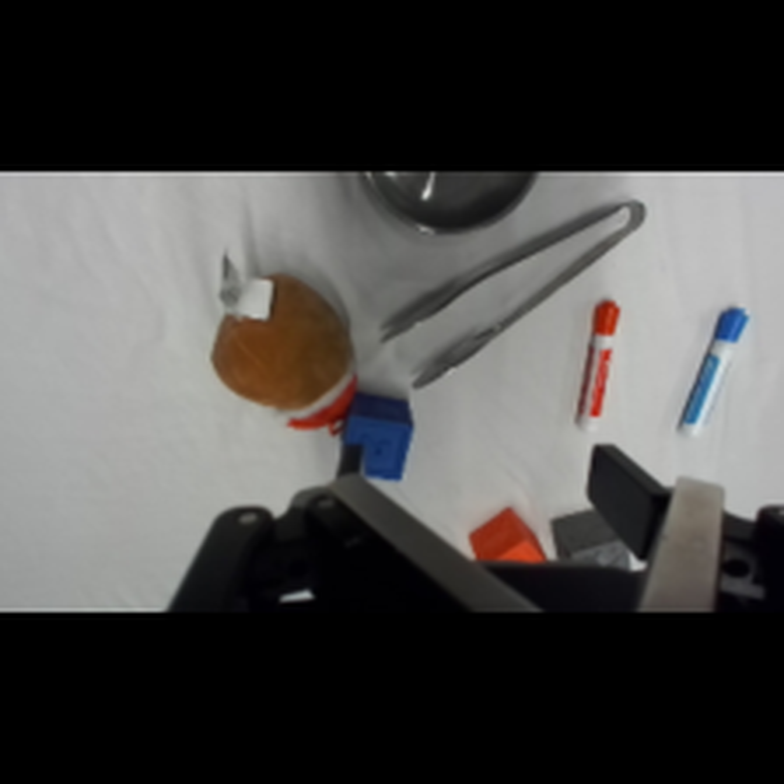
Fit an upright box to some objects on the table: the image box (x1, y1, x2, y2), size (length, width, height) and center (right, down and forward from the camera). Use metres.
blue cube: [343, 396, 413, 483]; [0.067, 0.058, 0.046]; [-0.013, 0.039, 0.388] m
red marker: [578, 301, 620, 430]; [0.120, 0.021, 0.016]; [0.188, -0.023, 0.392] m

